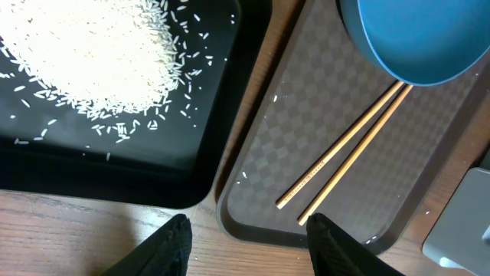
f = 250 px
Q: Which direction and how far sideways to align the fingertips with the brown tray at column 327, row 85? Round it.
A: right by 3in
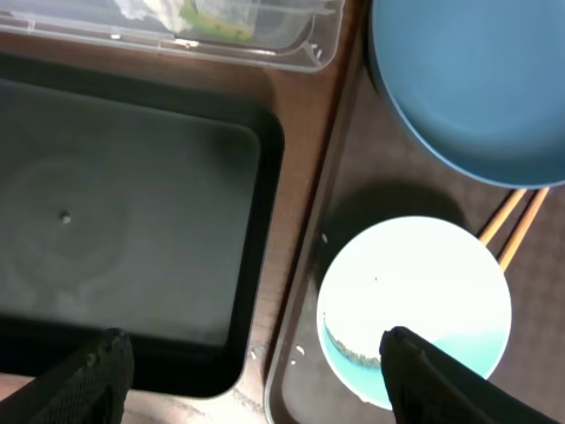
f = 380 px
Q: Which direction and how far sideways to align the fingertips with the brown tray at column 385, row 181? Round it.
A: right by 4in
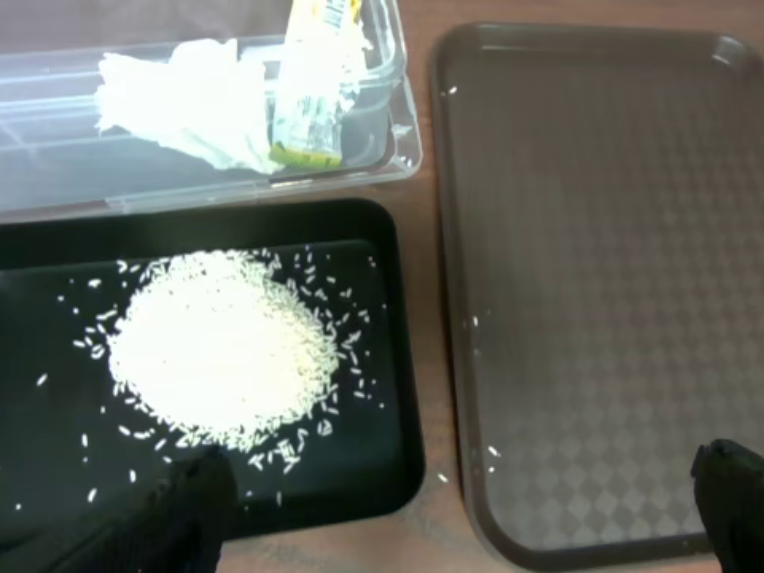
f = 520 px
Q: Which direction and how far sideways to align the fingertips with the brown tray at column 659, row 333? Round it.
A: right by 5in
